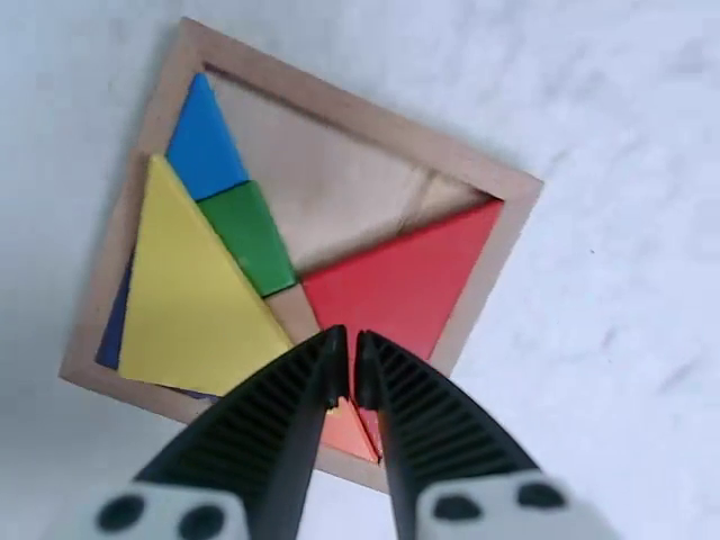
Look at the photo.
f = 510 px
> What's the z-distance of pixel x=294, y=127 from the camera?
0.174 m.
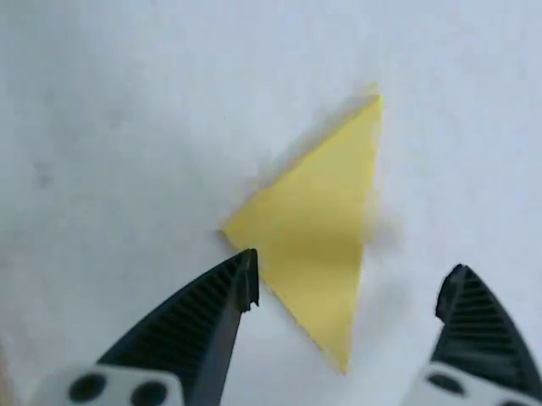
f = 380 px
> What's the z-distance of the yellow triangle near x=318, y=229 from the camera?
0.148 m.
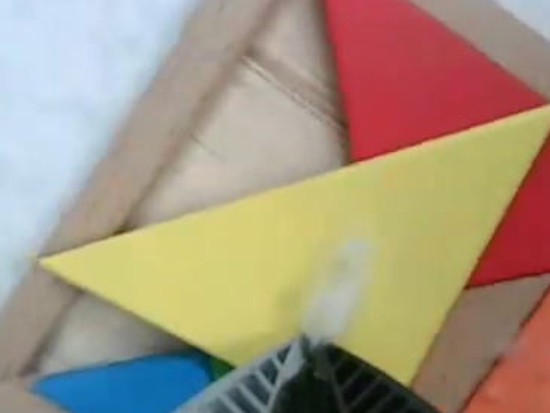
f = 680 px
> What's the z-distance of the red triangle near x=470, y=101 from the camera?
0.119 m.
